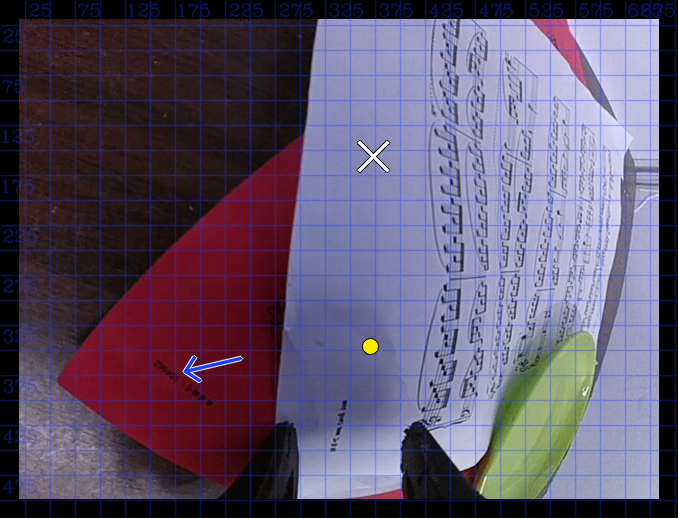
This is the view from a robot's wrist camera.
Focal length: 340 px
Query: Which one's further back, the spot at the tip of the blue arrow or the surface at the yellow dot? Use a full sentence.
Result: Of the spot at the tip of the blue arrow and the surface at the yellow dot, the one sitting further away is the surface at the yellow dot.
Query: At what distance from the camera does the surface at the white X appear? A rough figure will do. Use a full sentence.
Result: Looking through the camera, the surface at the white X is about 4 inches away.
